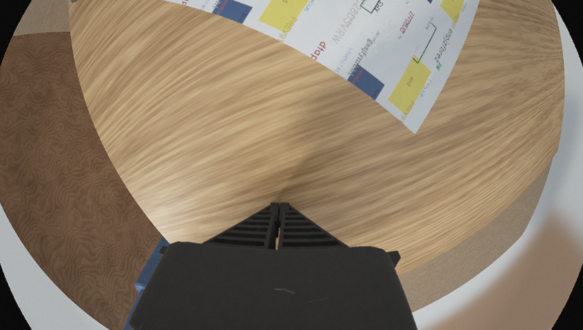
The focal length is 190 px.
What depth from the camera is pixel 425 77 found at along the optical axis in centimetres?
9.2

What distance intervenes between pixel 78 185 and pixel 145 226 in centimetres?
20.5

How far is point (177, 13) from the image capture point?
0.074 m

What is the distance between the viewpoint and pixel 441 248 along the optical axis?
0.169 meters

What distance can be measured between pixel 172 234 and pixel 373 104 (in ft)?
0.637

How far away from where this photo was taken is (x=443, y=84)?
9.3 centimetres

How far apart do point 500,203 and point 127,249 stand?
0.696 meters

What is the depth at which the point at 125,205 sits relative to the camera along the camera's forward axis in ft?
1.090

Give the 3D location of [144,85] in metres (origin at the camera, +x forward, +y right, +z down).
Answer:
(0.092, -0.097, -0.052)

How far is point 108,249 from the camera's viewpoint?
0.241 meters

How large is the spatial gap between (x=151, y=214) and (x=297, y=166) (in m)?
0.140

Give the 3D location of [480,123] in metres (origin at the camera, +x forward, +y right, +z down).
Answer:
(0.103, 0.160, -0.035)

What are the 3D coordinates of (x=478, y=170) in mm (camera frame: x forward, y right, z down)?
(123, 183, 6)

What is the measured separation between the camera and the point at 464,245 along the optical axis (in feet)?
5.103

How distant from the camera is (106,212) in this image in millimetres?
272

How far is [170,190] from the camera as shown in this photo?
0.415 feet
